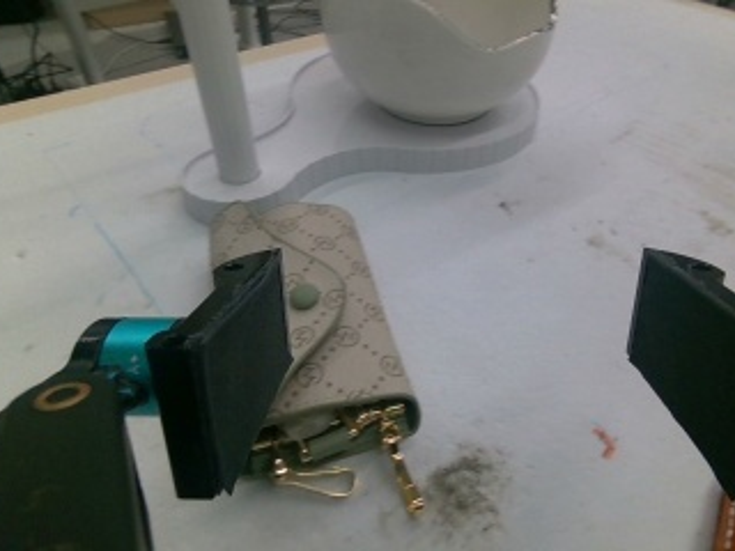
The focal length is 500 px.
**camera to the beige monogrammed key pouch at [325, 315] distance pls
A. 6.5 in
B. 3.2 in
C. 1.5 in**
A

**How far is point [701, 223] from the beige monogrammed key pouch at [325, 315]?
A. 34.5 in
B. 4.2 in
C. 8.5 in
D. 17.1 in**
C

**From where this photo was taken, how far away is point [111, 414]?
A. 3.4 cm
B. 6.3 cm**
B

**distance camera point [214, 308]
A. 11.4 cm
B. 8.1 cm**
B

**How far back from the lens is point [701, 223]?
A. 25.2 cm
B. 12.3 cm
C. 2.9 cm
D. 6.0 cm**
A

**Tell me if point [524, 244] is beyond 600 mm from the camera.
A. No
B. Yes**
A

